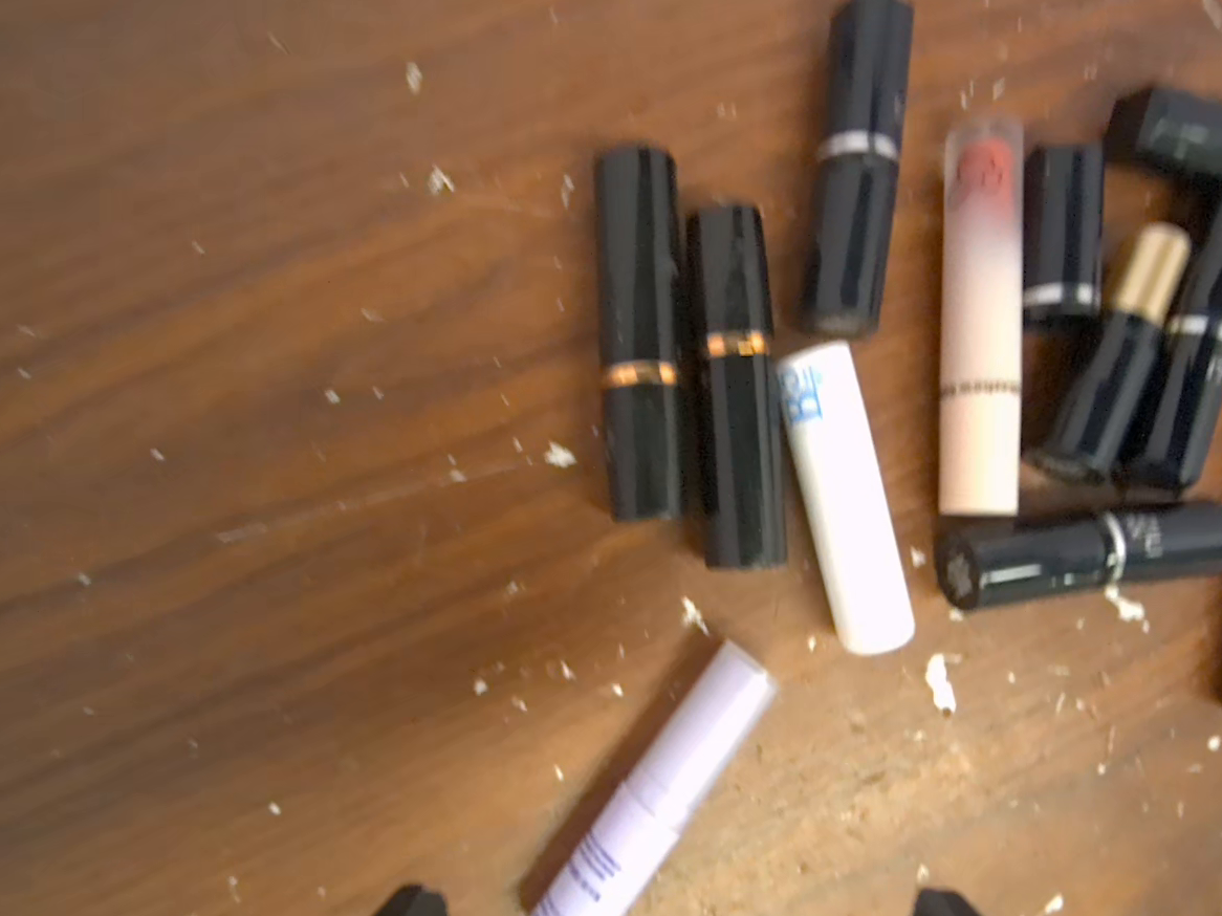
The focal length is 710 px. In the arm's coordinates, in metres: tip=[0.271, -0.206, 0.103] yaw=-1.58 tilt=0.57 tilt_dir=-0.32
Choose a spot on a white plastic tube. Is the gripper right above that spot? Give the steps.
White plastic tube: pixel (645, 818)
Spot straight below the gripper: (606, 745)
Error right in the image ≈ 0.007 m
Error up in the image ≈ -0.012 m
Image right, in the arm's axes = (cos(yaw), sin(yaw)) = (cos(-1.58), sin(-1.58)) = (-0.009, -1.000)
Image up, in the arm's axes = (-sin(yaw), cos(yaw)) = (1.000, -0.009)
Move = error right × image right + error up × image up = 0.007 × (-0.009, -1.000) + (-0.012) × (1.000, -0.009) = (-0.012, -0.007) m
Goal = tip + move = (0.271, -0.206) + (-0.012, -0.007) = (0.259, -0.213) m
Distance to move = √((-0.012)² + (-0.007)²) = 0.014 m
Lined up (within 0.02 m)? 0.014 < 0.02, so yes
